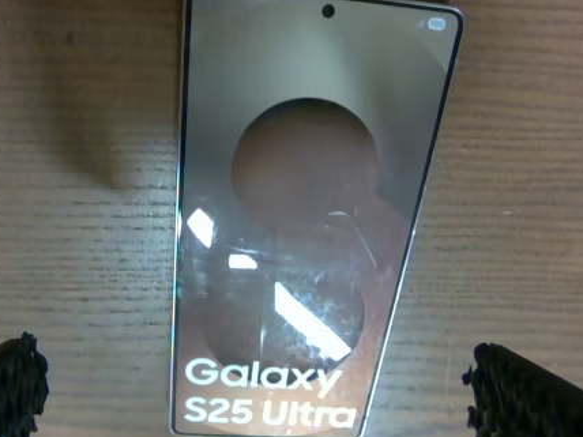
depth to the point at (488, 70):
144 millimeters
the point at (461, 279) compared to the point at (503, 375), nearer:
The point at (503, 375)
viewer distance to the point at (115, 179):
141 millimeters
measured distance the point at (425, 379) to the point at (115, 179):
147 millimeters
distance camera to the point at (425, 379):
189 millimeters
